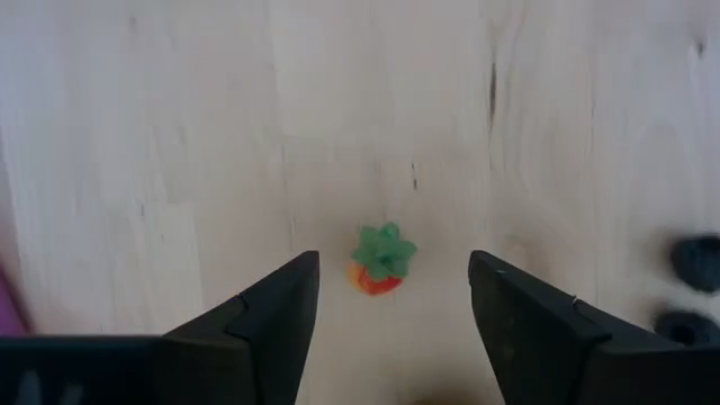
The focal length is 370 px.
Operator: What depth would a depth sensor at the camera report for the strawberry seen at (x=383, y=259)? Use cm. Round it.
Robot: About 15cm.
Operator: So if I just push forward from here, do I pass within 4cm of the strawberry seen at (x=383, y=259)?
Robot: Yes.
